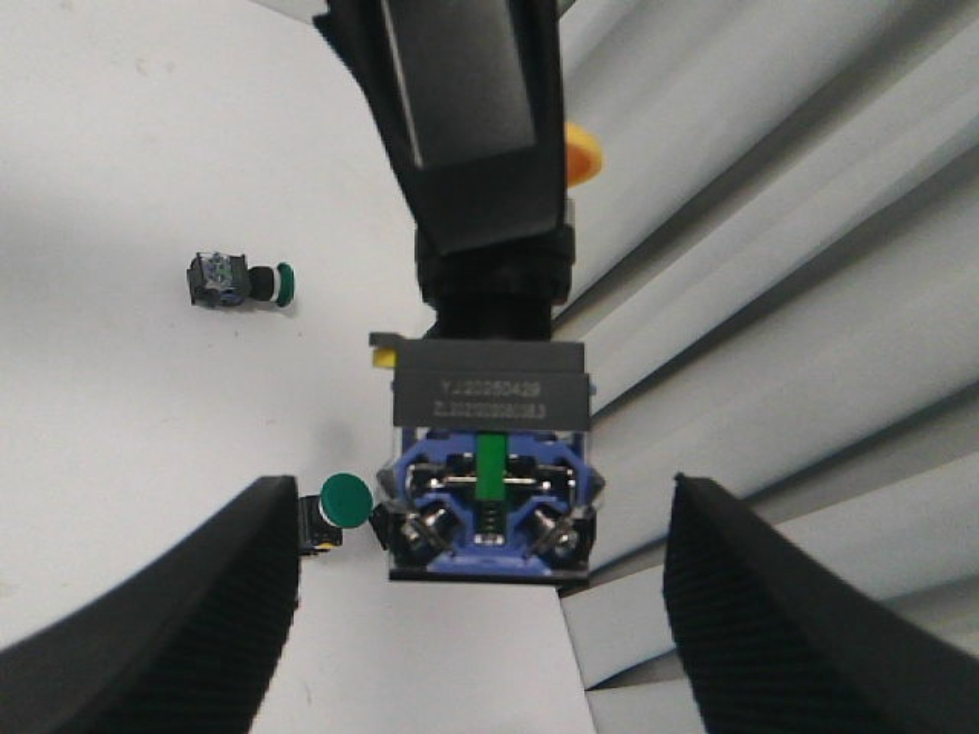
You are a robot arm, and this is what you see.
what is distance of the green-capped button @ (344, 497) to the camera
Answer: ~52.4 cm
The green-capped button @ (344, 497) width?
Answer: ~3.7 cm
